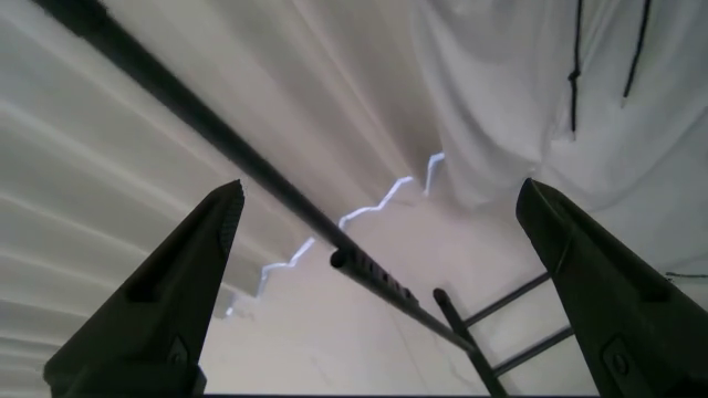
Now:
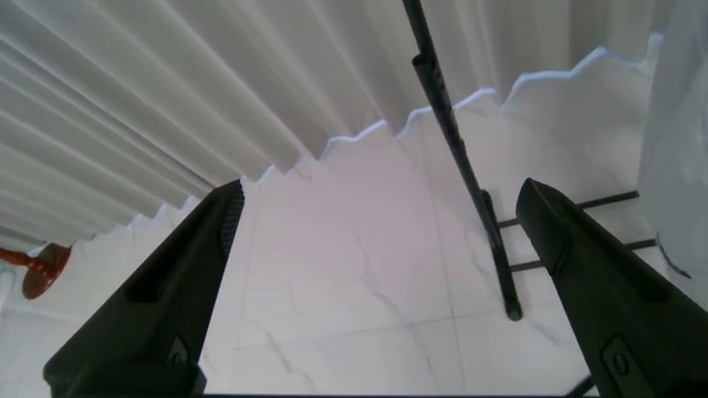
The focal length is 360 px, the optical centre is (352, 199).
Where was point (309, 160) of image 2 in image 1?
[247, 298]
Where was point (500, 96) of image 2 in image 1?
[419, 184]
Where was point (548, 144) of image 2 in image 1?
[480, 222]
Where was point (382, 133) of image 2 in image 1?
[315, 248]
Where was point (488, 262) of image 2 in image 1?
[470, 372]
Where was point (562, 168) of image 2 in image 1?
[503, 245]
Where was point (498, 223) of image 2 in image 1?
[464, 323]
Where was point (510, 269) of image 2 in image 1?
[494, 373]
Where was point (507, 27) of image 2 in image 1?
[404, 125]
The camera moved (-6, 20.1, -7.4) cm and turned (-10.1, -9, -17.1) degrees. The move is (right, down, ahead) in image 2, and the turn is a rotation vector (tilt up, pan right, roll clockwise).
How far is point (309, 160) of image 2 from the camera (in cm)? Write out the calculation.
Same point in image 1: (247, 298)
Lens distortion: small
Corrected for the turn = (247, 298) rotated by (10.1, 9, 17.1) degrees = (294, 206)
Parallax in y = 206 − 160 = 46 px
Pixels from centre = 206 − 199 = 7 px
Depth = (focal length × move down − pixels from centre × move ahead) ÷ parallax = (360 × 20.1 − 7 × (-7.4)) ÷ 46 = (7236 − (-51.8)) ÷ 46 = 7287.8 ÷ 46 = 158.4 cm
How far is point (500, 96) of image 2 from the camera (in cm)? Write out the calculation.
Same point in image 1: (419, 184)
Lens distortion: small
Corrected for the turn = (419, 184) rotated by (10.1, 9, 17.1) degrees = (492, 149)
Parallax in y = 149 − 96 = 53 px
Pixels from centre = 149 − 199 = -50 px
Depth = (focal length × move down − pixels from centre × move ahead) ÷ parallax = (360 × 20.1 − (-50) × (-7.4)) ÷ 53 = (7236 − 370) ÷ 53 = 6866 ÷ 53 = 129.5 cm
